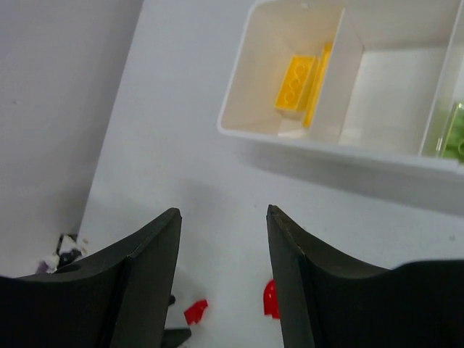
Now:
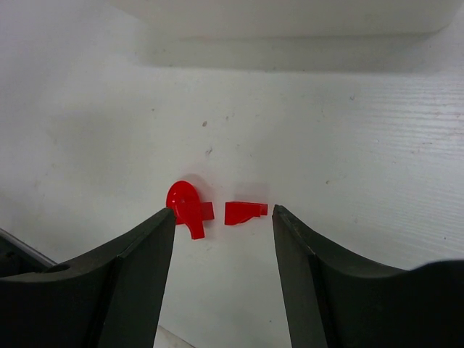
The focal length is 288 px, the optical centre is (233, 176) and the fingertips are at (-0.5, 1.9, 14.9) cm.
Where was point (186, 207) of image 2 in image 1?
[271, 300]
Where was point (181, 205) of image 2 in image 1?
[269, 299]
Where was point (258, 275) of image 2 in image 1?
out of view
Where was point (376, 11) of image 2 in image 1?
out of view
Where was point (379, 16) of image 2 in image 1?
out of view
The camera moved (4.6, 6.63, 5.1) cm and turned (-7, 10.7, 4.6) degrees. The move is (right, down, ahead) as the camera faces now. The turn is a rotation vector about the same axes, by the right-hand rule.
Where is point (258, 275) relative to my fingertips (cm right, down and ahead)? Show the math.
Same point in image 1: out of view, so can't triangulate
Depth ≈ 23.6 cm
Right of the camera = (x − centre x) × depth / focal length = (258 − 233) × 23.6 / 288 = 2.0 cm
Down from the camera = (y − centre y) × depth / focal length = (275 − 176) × 23.6 / 288 = 8.1 cm
Offset = (right, down, depth) − fingertips = (2.0, 8.1, 23.6) − (-0.5, 1.9, 14.9) = (2.5, 6.2, 8.7) cm
Between the fingers? no
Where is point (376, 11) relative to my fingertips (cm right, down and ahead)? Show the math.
Same point in image 1: out of view, so can't triangulate
Depth ≈ 16.7 cm
Right of the camera ≈ 8.4 cm
Down from the camera ≈ -9.7 cm
Offset = (right, down, depth) − fingertips = (8.4, -9.7, 16.7) − (-0.5, 1.9, 14.9) = (8.9, -11.6, 1.8) cm
Between the fingers? no
